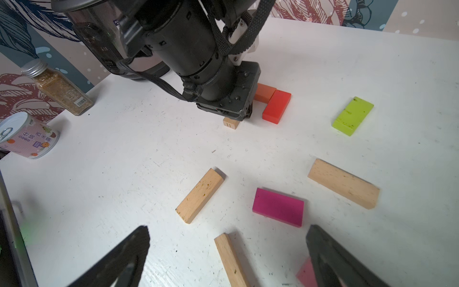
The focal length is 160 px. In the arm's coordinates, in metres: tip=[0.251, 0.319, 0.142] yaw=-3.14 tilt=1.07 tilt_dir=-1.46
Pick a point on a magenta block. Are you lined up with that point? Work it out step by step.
Magenta block: at (278, 206)
Spot straight below the gripper: (249, 247)
Gap right in the picture ≈ 0.041 m
Gap up in the picture ≈ 0.042 m
Picture right, in the arm's axes = (cos(yaw), sin(yaw)) = (cos(-3.14), sin(-3.14)) = (-1.000, -0.002)
Picture up, in the arm's axes = (-sin(yaw), cos(yaw)) = (0.002, -1.000)
Move = gap right × picture right + gap up × picture up = 0.041 × (-1.000, -0.002) + 0.042 × (0.002, -1.000) = (-0.041, -0.042) m
Target = tip + move = (0.251, 0.319) + (-0.041, -0.042) = (0.210, 0.277) m
Length of the move = √((-0.041)² + (-0.042)²) = 0.059 m
Lined up (within 0.02 m)? 0.059 ≥ 0.02, so no
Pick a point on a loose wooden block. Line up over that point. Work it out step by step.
Loose wooden block: at (231, 258)
Spot straight below the gripper: (249, 247)
Gap right in the picture ≈ -0.019 m
Gap up in the picture ≈ -0.011 m
Picture right, in the arm's axes = (cos(yaw), sin(yaw)) = (cos(-3.14), sin(-3.14)) = (-1.000, -0.002)
Picture up, in the arm's axes = (-sin(yaw), cos(yaw)) = (0.002, -1.000)
Move = gap right × picture right + gap up × picture up = -0.019 × (-1.000, -0.002) + (-0.011) × (0.002, -1.000) = (0.019, 0.011) m
Target = tip + move = (0.251, 0.319) + (0.019, 0.011) = (0.270, 0.330) m
Length of the move = √(0.019² + 0.011²) = 0.022 m
Lined up before moving (within 0.02 m)? 0.022 ≥ 0.02, so no
